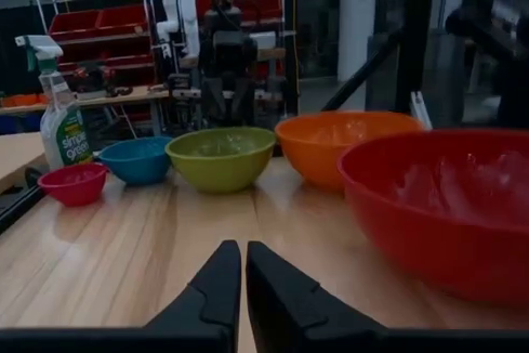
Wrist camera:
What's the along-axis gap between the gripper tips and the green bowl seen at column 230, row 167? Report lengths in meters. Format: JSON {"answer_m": 0.439}
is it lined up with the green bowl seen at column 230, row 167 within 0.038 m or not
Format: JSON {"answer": false}
